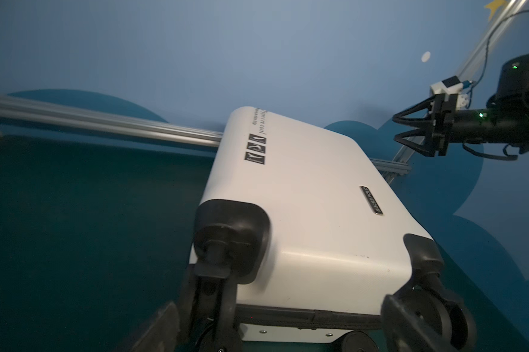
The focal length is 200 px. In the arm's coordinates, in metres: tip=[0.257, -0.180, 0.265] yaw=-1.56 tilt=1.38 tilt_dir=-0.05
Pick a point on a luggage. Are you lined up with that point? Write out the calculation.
Luggage: at (304, 194)
Spot straight below the gripper: below the picture
Gap right in the picture ~ 0.049 m
Gap up in the picture ~ 0.136 m
Picture right, in the arm's axes = (cos(yaw), sin(yaw)) = (cos(-1.56), sin(-1.56)) = (0.011, -1.000)
Picture up, in the arm's axes = (-sin(yaw), cos(yaw)) = (1.000, 0.011)
Move = gap right * picture right + gap up * picture up = 0.049 * (0.011, -1.000) + 0.136 * (1.000, 0.011) = (0.137, -0.048) m
Target = tip + move = (0.257, -0.180) + (0.137, -0.048) = (0.394, -0.228) m
Distance to move = sqrt(0.137**2 + (-0.048)**2) = 0.145 m
Lined up (within 0.02 m)? 0.145 >= 0.02, so no
